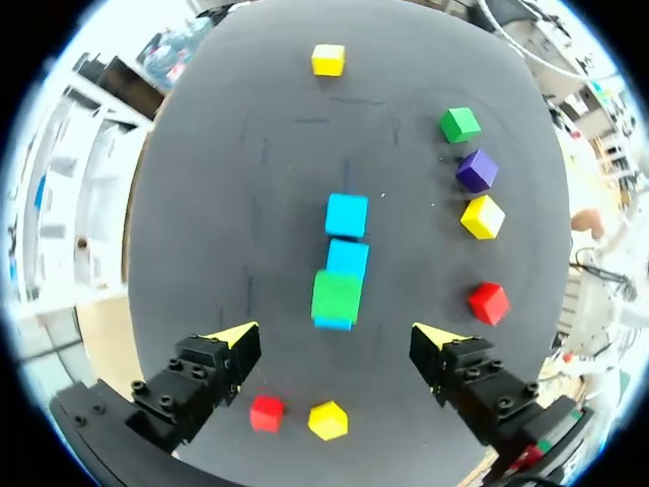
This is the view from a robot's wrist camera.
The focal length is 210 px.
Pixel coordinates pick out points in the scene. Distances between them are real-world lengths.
pixel (414, 345) → pixel (442, 395) length	0.04 m
pixel (420, 249) → pixel (208, 301) length	0.22 m
pixel (410, 163) → pixel (403, 329) length	0.16 m
pixel (414, 345)/pixel (311, 150) closer to camera	pixel (414, 345)
lens-to-pixel (208, 301) distance	0.19 m
pixel (442, 395) distance to camera	0.06 m
